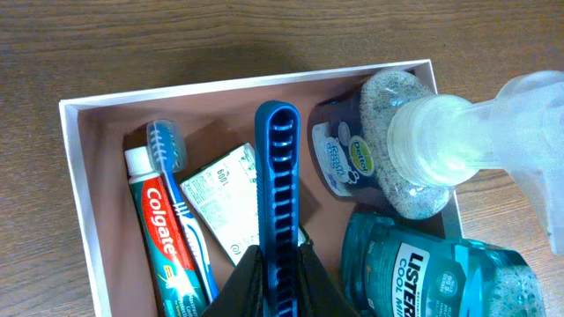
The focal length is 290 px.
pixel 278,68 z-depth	0.24 m
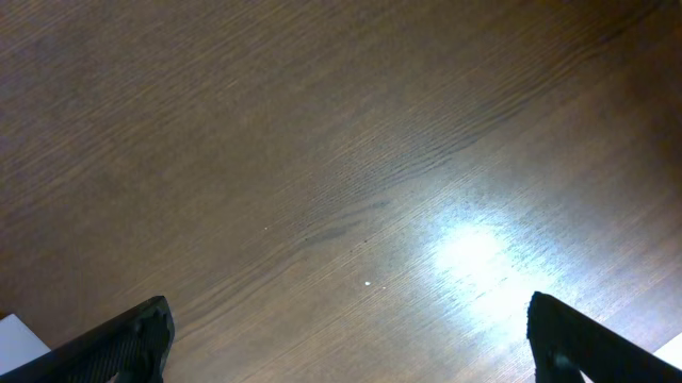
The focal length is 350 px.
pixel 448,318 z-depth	0.38 m
